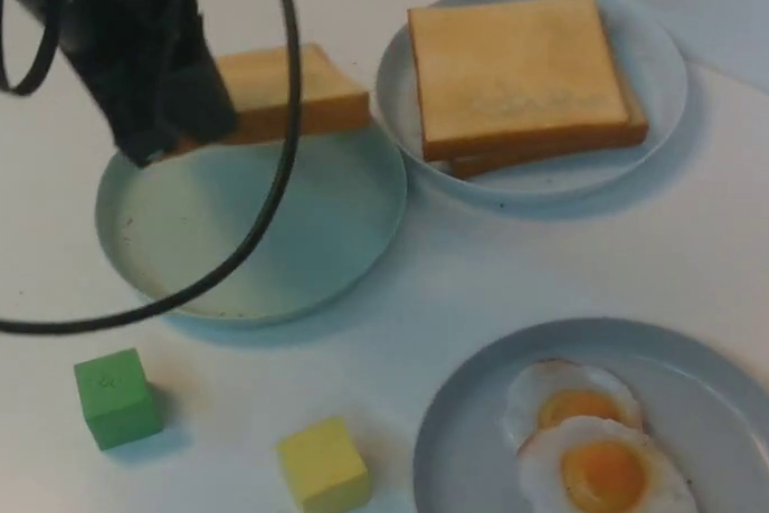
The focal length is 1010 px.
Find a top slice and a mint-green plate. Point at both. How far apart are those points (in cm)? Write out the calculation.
Top slice: at (516, 81), depth ≈ 59.9 cm
Mint-green plate: at (179, 207), depth ≈ 62.1 cm
Gap in the image plane ≈ 21.3 cm
Depth gap = 62.1 − 59.9 = 2.2 cm
Total distance = √(gap in the image plane² + depth gap²) = √(21.3² + 2.2²) = 21.4 cm
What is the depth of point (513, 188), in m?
0.600
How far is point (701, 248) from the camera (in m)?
0.571
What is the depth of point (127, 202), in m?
0.627
